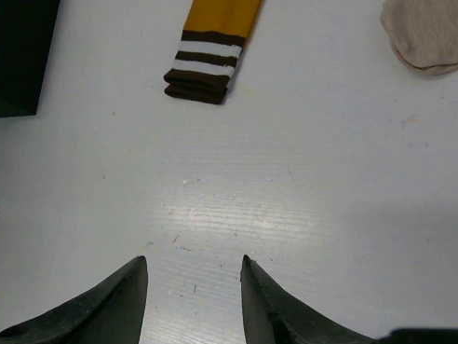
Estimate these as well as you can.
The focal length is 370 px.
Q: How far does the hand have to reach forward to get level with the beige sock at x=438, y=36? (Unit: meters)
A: 0.197 m
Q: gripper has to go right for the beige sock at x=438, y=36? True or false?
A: true
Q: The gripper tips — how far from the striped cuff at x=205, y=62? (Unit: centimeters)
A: 27.6 cm
